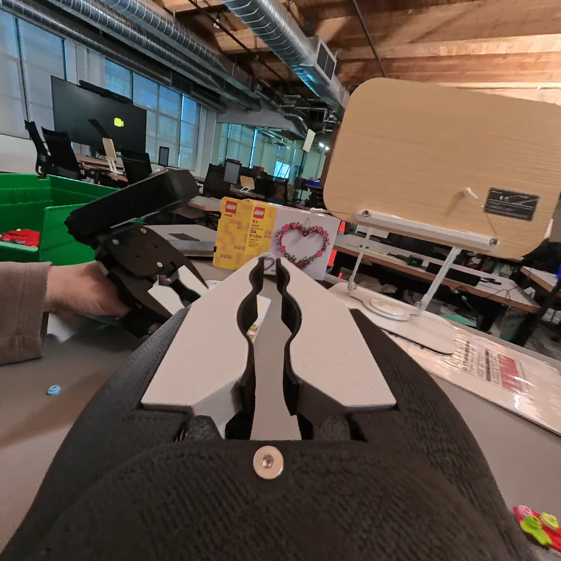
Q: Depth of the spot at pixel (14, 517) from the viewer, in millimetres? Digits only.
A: 127
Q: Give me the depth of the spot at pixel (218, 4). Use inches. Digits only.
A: 147.6
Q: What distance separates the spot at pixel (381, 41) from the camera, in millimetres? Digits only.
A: 3845
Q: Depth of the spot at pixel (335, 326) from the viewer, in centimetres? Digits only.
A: 8.9
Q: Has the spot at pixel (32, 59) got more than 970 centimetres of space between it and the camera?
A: no
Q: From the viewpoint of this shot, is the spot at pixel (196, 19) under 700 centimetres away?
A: yes
